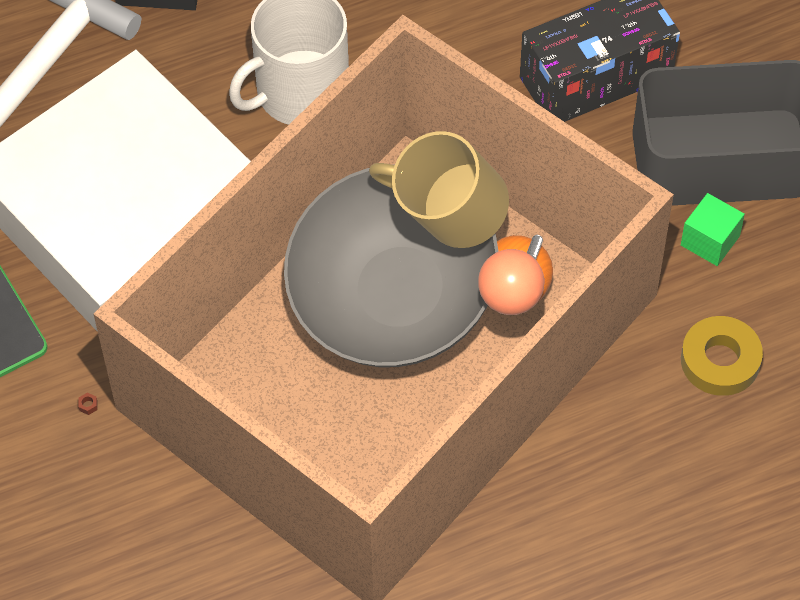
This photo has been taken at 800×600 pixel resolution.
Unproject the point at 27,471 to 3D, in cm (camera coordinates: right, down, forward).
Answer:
(-32.7, 15.0, 207.9)

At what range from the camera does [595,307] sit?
202.4 cm

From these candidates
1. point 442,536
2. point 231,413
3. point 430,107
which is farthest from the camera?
point 430,107

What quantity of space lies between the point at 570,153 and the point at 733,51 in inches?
12.52

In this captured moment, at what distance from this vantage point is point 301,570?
2.03 meters

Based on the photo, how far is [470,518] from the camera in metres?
2.05

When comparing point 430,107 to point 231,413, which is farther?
point 430,107

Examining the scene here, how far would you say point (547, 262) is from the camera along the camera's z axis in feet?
6.94

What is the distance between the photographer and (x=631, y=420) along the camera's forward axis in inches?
82.67

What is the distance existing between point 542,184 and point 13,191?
1.568 feet

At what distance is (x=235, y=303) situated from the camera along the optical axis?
84.89 inches

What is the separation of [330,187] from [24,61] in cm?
35.5

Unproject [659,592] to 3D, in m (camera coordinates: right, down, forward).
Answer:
(0.221, 0.249, 2.017)

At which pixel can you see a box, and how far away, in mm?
(109, 179), 2150 mm

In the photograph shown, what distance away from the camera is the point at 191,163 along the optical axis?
2.16 metres

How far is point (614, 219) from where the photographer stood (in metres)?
2.09

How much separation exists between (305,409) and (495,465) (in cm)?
17.9

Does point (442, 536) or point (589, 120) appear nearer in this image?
point (442, 536)
